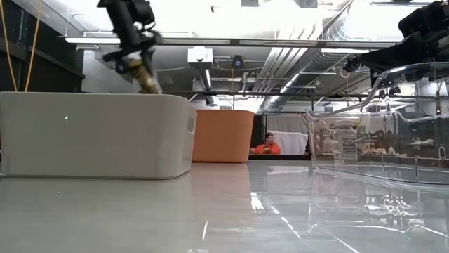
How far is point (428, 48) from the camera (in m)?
0.33
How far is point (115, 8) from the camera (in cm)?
59.3
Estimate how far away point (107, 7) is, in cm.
59.5
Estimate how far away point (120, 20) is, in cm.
60.2
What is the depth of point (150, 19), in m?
0.69
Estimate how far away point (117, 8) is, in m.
0.59
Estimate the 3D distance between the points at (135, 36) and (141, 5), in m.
0.10
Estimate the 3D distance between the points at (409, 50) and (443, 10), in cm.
6.7
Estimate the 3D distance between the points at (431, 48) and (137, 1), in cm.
68.2
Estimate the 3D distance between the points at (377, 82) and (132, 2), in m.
0.64
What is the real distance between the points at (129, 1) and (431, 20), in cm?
67.7
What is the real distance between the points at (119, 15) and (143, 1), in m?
0.11
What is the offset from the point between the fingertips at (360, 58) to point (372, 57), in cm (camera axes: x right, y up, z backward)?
1.5, -0.1, 0.9
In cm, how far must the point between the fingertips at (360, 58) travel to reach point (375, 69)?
3.4
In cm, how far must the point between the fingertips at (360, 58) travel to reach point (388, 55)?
3.8
